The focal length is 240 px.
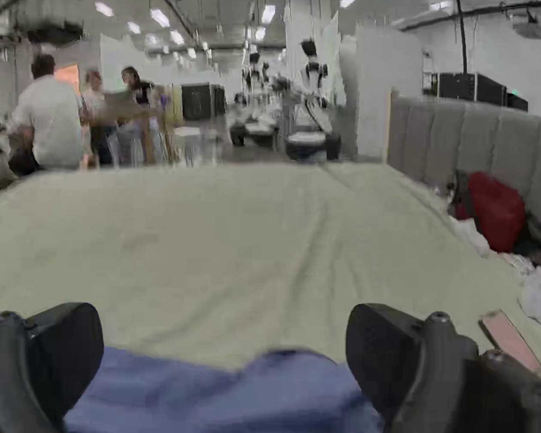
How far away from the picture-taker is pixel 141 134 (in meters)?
2.386

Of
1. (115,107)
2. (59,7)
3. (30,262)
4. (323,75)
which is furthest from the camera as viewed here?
(59,7)

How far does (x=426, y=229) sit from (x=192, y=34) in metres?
8.413

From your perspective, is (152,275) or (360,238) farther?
(360,238)

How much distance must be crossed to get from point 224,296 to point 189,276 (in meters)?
0.083

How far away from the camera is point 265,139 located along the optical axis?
11.992 feet

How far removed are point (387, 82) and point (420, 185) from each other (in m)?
2.497

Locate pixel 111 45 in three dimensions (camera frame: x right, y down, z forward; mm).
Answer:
(-4420, -4924, 4789)

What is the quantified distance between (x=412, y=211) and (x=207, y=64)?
7.884m

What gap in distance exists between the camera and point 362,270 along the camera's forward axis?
467mm

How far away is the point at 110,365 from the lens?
0.781ft

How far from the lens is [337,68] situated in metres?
3.147

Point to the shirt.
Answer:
[208, 407]

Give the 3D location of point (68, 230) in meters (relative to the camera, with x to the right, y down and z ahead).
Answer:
(-0.540, 0.055, 0.509)

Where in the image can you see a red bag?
[493, 210]

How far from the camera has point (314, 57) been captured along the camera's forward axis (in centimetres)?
255.5

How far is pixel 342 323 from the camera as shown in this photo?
355mm

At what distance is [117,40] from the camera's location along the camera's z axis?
16.361 ft

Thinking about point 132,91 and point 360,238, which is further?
point 132,91
